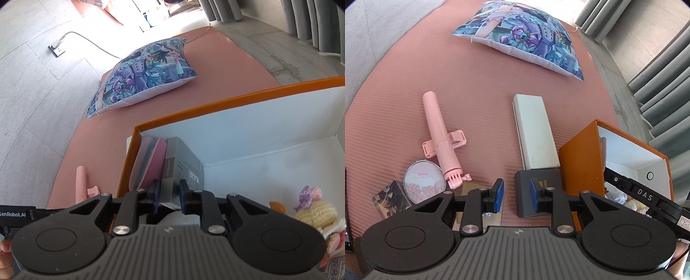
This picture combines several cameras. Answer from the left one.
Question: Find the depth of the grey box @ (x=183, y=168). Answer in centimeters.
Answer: around 16.0 centimeters

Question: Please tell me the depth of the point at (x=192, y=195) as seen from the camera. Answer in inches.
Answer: around 3.8 inches

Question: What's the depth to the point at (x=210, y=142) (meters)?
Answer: around 0.205 meters

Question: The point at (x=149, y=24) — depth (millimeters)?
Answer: around 1973 millimeters

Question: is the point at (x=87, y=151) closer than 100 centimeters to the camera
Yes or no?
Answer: yes

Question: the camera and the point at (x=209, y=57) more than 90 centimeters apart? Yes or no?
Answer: no

